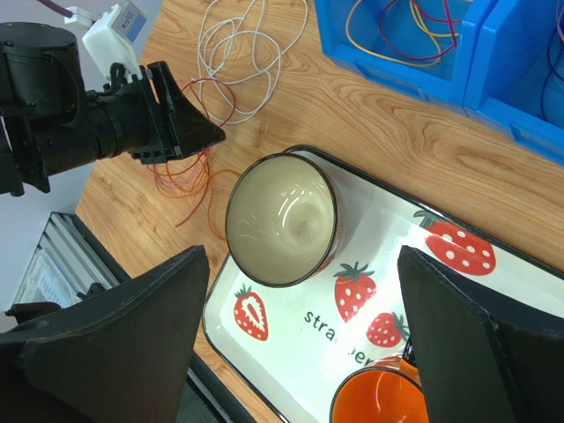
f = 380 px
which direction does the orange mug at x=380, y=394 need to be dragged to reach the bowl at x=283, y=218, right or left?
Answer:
Left.
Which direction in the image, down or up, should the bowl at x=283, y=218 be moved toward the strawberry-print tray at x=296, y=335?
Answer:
Down.
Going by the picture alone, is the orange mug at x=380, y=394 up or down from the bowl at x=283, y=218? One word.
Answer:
Down.
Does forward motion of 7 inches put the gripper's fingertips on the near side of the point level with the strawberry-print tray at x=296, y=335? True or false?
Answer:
False.
